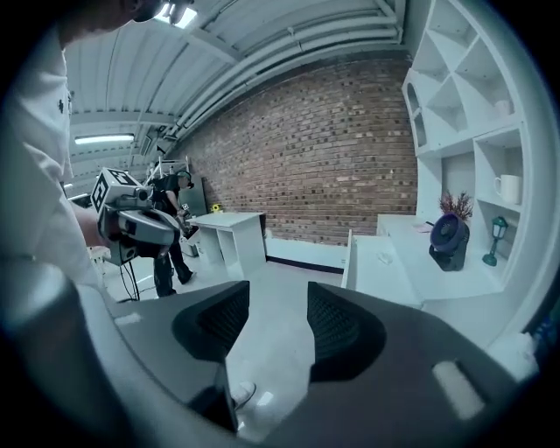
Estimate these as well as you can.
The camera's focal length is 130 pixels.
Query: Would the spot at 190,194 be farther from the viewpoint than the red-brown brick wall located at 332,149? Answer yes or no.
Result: Yes.
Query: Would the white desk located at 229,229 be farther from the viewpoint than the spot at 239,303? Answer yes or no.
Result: Yes.
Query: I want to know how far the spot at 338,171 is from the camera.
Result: Somewhere near 123.8 cm.
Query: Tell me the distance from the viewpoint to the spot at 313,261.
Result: 160.0 cm or so.
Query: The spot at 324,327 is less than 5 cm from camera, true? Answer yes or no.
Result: No.
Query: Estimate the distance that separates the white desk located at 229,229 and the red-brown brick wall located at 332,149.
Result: It's about 136.5 cm.
